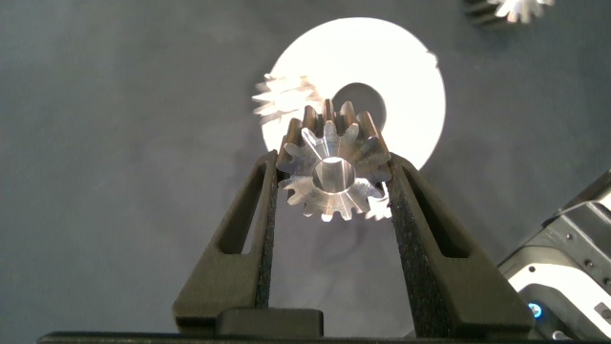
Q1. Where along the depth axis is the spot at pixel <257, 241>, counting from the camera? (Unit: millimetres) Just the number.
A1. 80

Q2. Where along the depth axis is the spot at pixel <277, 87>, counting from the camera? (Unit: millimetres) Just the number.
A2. 201

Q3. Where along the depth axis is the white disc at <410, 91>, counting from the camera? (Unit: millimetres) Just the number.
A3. 238

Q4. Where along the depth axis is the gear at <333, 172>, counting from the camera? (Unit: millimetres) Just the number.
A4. 111

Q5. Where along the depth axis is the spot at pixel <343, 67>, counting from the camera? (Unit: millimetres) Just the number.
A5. 229

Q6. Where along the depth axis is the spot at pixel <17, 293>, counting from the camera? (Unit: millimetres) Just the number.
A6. 257

